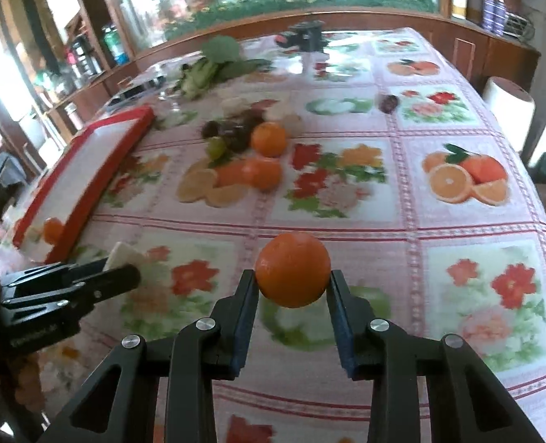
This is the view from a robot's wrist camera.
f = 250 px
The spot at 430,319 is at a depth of 0.127 meters.
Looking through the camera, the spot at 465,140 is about 0.193 meters away.
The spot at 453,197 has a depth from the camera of 0.167 meters.
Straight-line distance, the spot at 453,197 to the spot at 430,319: 0.103 meters.
